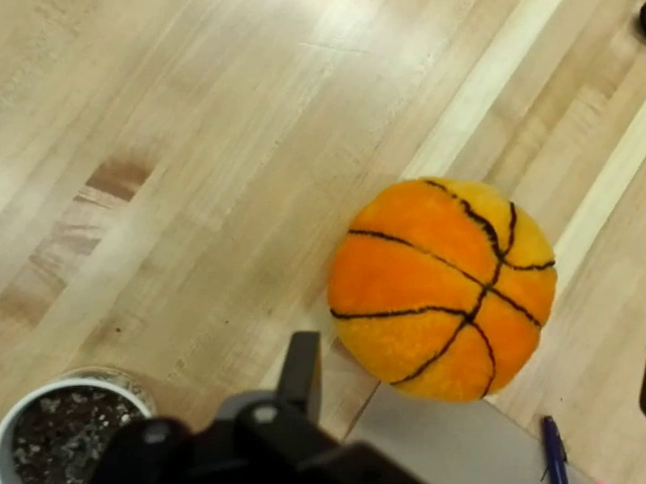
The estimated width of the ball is 13.0 cm.
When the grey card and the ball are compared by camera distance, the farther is the grey card.
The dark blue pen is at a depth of 44.1 cm.
